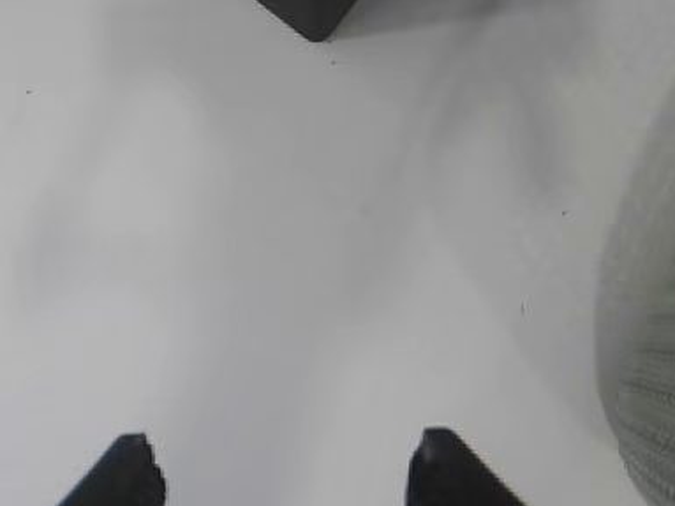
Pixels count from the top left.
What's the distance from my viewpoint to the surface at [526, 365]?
30 cm
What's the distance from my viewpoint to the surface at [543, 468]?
30 cm
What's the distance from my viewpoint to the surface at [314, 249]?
30 cm
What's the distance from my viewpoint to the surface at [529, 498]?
30 cm
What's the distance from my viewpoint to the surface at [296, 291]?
30 cm
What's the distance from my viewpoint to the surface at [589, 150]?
30 cm
